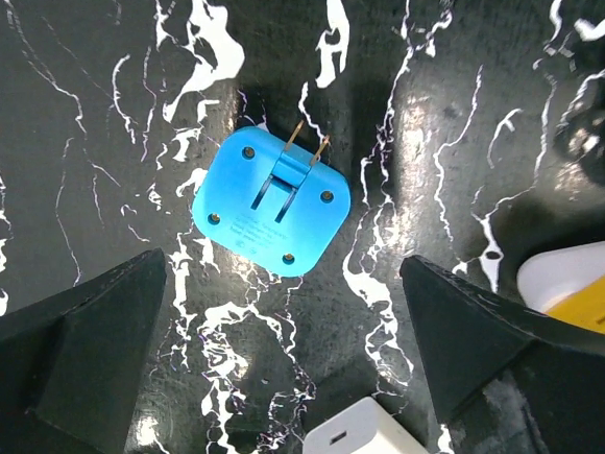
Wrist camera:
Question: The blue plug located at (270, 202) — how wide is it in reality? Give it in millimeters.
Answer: Edge to edge, the blue plug located at (270, 202) spans 64 millimeters.

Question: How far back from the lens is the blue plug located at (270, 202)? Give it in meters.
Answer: Along the camera's viewing axis, the blue plug located at (270, 202) is 0.185 meters out.

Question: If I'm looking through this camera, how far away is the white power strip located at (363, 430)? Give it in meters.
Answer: Looking through the camera, the white power strip located at (363, 430) is about 0.217 meters away.

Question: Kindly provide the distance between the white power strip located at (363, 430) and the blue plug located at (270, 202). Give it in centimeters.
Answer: The white power strip located at (363, 430) and the blue plug located at (270, 202) are 13.5 centimeters apart.

